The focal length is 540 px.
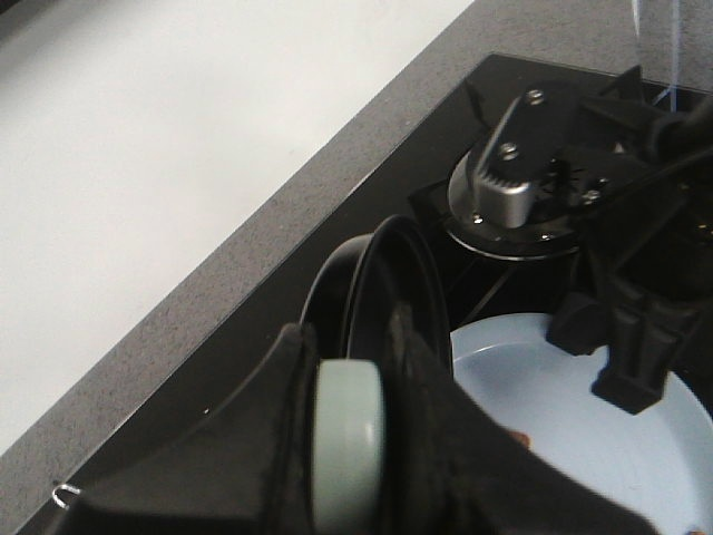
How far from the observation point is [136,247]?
56.9 cm

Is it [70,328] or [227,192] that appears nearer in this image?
[70,328]

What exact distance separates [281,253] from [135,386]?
19.5 cm

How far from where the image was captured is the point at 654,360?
8.53 inches

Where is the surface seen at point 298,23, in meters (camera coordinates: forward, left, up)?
(0.586, 0.064, 0.233)

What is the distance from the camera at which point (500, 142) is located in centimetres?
23.2

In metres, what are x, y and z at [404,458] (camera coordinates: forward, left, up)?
(0.088, -0.008, -0.035)

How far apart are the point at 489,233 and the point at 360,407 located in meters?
0.395

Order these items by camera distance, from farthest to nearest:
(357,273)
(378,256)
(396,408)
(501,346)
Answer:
(501,346)
(378,256)
(357,273)
(396,408)

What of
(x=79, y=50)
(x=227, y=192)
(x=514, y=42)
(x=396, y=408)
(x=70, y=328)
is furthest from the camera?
(x=514, y=42)

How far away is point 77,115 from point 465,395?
48.9cm

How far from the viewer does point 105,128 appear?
19.68 inches

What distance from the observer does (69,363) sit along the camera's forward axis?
0.573 meters

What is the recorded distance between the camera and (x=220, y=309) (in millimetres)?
570

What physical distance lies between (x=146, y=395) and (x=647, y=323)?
462mm

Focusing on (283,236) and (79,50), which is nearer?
(79,50)

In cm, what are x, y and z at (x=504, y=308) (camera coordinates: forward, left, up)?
(43.0, -11.5, -5.1)

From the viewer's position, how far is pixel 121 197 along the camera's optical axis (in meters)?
0.536

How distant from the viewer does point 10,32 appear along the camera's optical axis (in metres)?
0.424

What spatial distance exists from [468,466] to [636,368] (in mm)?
180

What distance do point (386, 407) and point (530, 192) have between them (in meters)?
0.147

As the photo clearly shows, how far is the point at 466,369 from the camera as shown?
34.3cm

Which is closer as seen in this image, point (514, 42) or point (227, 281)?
point (227, 281)
